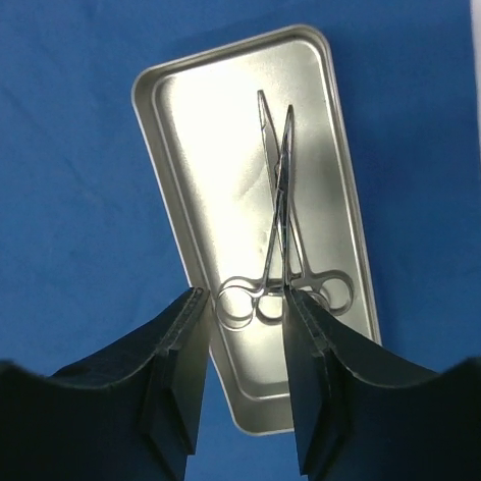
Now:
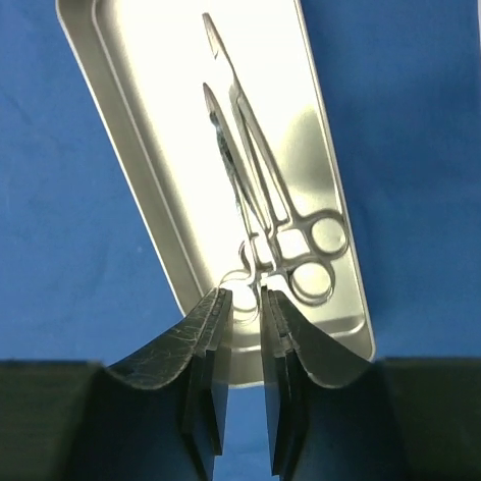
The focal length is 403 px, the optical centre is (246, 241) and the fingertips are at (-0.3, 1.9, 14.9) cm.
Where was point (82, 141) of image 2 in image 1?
[128, 201]
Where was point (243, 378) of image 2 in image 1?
[261, 427]
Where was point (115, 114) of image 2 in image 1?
[164, 181]
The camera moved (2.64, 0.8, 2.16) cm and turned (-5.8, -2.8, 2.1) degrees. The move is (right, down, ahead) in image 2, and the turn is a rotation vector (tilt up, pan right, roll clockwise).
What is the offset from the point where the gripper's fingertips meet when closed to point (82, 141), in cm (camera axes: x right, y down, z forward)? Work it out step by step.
Match in image 1: (128, 201)
Lens distortion: small
Without the rotation = (128, 201) rotated by (5.8, 2.8, -2.1) degrees = (145, 164)
Shift in x = 145 - 82 = 63 px
Pixels from centre = 145 - 246 = -101 px
Depth = (focal length * move right - pixels from centre * move ahead) / shift = (403 * 2.64 - (-101) * 2.16) / 63 = (1063.92 - (-218.16)) / 63 = 1282.08 / 63 = 20.4 cm
Right of the camera ~ -8.4 cm
Down from the camera ~ -5.1 cm
Offset = (right, down, depth) - fingertips = (-8.4, -5.1, 20.4) - (-0.3, 1.9, 14.9) = (-8.1, -7.0, 5.5) cm
Would closing now pinch that exact spot? no
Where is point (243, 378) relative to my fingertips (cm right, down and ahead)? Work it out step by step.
Match in image 1: (261, 427)
Lens distortion: small
Without the rotation = (261, 427) rotated by (5.8, 2.8, -2.1) degrees = (286, 379)
Shift in x = 286 - 243 = 43 px
Pixels from centre = 286 - 246 = 40 px
Depth = (focal length * move right - pixels from centre * move ahead) / shift = (403 * 2.64 - 40 * 2.16) / 43 = (1063.92 - 86.4) / 43 = 977.52 / 43 = 22.7 cm
Right of the camera = (x - centre x) * depth / focal length = (243 - 246) * 22.7 / 403 = -0.2 cm
Down from the camera = (y - centre y) * depth / focal length = (378 - 241) * 22.7 / 403 = 7.7 cm
Offset = (right, down, depth) - fingertips = (-0.2, 7.7, 22.7) - (-0.3, 1.9, 14.9) = (0.1, 5.8, 7.8) cm
Would closing now pinch that exact spot? no
